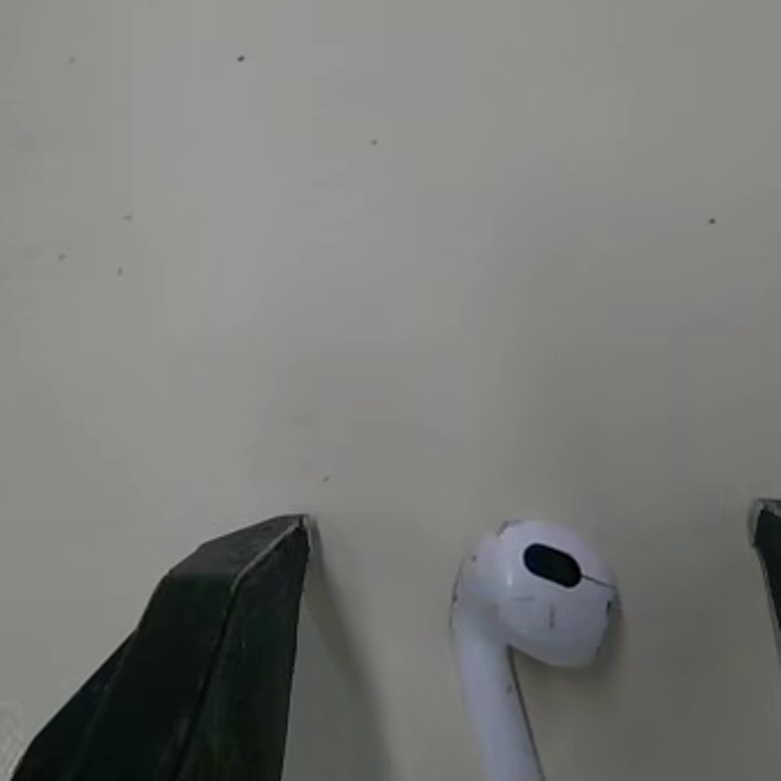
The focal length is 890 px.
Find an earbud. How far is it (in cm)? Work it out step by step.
Position in the image: (530, 626)
Edge pixels: (475, 733), (566, 528)
Size in the image = sqrt((566 - 475)^2 + (733 - 528)^2) = 224 px
Physical size: about 2.5 cm
Depth = focal length * physical size / size in the image = 890 * 2.5 / 224 = 9.9 cm
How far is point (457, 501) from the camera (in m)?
0.103
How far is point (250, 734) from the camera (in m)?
0.081
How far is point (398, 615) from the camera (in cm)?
10.3
